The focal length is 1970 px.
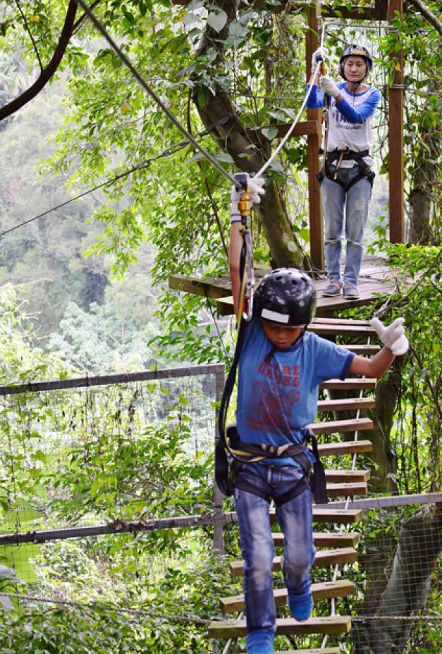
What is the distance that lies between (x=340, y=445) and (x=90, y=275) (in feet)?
116

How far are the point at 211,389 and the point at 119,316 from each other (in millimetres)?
31286

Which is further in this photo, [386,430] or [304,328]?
[386,430]

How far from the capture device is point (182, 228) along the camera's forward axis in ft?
46.7

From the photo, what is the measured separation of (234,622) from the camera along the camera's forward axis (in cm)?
648

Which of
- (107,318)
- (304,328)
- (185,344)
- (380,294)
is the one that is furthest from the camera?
(107,318)

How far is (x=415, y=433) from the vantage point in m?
11.4

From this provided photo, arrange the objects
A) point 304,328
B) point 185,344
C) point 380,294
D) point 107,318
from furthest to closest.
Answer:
point 107,318
point 185,344
point 380,294
point 304,328

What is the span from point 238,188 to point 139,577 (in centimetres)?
505

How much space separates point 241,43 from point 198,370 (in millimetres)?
1956

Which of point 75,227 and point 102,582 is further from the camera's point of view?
point 75,227

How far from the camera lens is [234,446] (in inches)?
226

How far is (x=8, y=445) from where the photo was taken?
970cm

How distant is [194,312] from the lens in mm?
15057

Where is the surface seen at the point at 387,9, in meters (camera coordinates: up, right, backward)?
(1.90, 0.99, -11.78)

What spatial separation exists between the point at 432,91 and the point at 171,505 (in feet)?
14.7

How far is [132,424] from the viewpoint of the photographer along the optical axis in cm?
1026

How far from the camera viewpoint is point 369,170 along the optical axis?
9727mm

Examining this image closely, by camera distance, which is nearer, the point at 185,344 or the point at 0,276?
the point at 185,344

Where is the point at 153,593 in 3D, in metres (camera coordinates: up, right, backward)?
(-1.36, -0.35, -10.02)

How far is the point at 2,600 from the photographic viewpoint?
17.0 feet

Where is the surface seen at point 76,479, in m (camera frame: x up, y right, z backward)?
(-0.77, -0.73, -9.96)

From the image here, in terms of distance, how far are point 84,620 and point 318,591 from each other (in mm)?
1472
